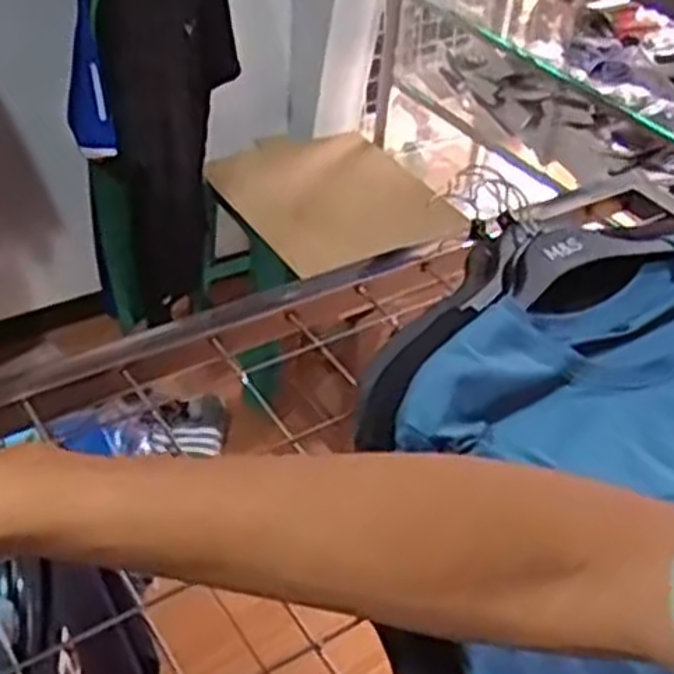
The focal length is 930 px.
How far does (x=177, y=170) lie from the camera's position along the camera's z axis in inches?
67.54

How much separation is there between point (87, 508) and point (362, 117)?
190.4 centimetres

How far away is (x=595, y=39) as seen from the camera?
167.3 centimetres

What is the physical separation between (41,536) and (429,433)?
24.0 centimetres

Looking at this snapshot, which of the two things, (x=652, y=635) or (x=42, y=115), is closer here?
(x=652, y=635)

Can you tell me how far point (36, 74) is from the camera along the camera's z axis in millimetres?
1772

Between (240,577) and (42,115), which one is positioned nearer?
(240,577)

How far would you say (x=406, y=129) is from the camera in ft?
7.83

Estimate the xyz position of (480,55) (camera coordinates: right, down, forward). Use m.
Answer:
(0.307, -0.603, 1.968)

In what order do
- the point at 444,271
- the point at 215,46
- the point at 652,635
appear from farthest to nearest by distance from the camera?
the point at 215,46 → the point at 444,271 → the point at 652,635

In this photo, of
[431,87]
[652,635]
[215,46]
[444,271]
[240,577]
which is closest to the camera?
[652,635]

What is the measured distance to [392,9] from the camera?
2.00 metres

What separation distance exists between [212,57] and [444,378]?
131.1cm

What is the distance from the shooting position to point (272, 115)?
6.964ft

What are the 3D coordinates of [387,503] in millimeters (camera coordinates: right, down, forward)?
(19, 64, 358)

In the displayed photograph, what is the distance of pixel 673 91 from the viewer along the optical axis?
156.9 centimetres

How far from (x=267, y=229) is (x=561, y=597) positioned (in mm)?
1500

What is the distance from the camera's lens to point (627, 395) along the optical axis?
628mm

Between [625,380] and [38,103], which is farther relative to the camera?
[38,103]

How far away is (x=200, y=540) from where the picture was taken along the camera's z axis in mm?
361

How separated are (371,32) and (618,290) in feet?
4.87

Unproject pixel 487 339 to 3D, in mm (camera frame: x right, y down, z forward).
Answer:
(97, 2, 596)

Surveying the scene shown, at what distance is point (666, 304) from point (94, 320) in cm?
168.9
